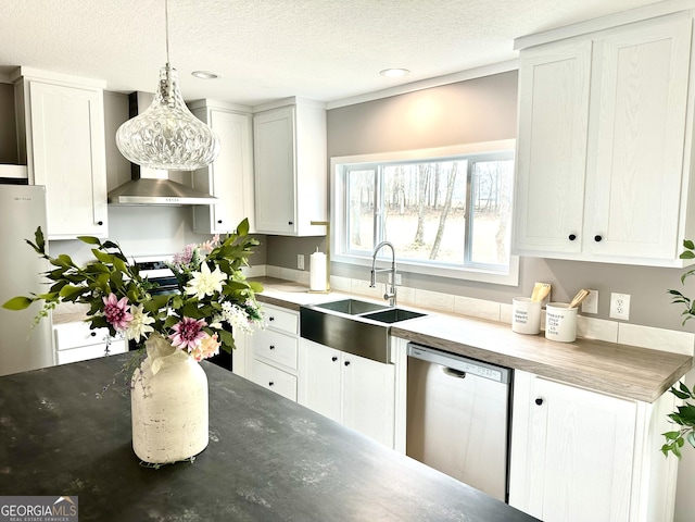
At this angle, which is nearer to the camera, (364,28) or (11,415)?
(11,415)

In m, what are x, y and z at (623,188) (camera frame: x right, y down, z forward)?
(1.15, -0.30, 2.09)

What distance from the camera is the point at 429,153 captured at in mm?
3189

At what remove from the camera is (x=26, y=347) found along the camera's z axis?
296 centimetres

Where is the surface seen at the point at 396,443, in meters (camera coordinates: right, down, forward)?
(0.26, 0.96, 2.68)

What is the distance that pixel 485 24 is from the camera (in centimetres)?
222

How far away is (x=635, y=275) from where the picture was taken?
7.73 ft

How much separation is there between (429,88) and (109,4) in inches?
74.1

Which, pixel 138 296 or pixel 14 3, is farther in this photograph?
pixel 14 3

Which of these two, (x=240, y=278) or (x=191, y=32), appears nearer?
(x=240, y=278)

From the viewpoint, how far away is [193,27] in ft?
7.47

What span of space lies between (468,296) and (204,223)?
2.16 meters

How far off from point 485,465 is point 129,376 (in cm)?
159

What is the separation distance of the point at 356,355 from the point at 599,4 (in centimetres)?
200

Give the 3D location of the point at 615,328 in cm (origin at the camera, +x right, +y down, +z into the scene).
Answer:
(128, 33, 242)

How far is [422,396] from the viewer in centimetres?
256

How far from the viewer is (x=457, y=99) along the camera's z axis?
9.99 feet

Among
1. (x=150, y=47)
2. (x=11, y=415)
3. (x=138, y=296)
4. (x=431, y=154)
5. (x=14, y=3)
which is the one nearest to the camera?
(x=138, y=296)

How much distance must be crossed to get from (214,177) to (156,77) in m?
0.91

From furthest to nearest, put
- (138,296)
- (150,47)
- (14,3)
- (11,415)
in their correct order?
1. (150,47)
2. (14,3)
3. (11,415)
4. (138,296)

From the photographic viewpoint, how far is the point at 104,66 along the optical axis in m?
2.94

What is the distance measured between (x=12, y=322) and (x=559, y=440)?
2940 millimetres

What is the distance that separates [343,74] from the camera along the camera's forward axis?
120 inches
